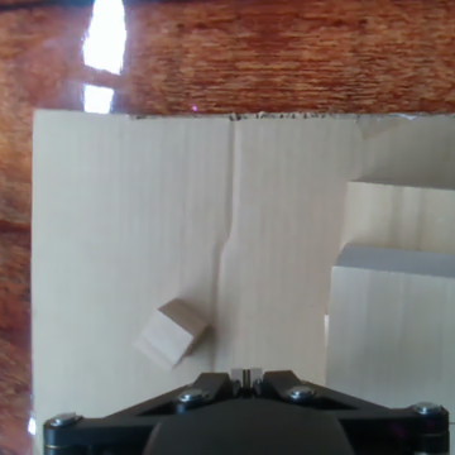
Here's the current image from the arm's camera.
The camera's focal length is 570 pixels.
From the camera's angle, does the plain pale wooden cube at pixel <175, 326> head right if it's pushed away from the block at pixel <402, 310>?
A) no B) yes
A) no
Would nudging the plain pale wooden cube at pixel <175, 326> rightward in the camera's view give it more room from the block at pixel <402, 310>?
A) yes B) no
B) no
If a depth image from this camera shows near things brighter, would the block at pixel <402, 310> appear darker than the plain pale wooden cube at pixel <175, 326>?
A) yes B) no
B) no
A time-of-flight sensor at the camera times light round trips. Which gives the shorter round trip: the plain pale wooden cube at pixel <175, 326> or the block at pixel <402, 310>?
A) the block B) the plain pale wooden cube
A) the block
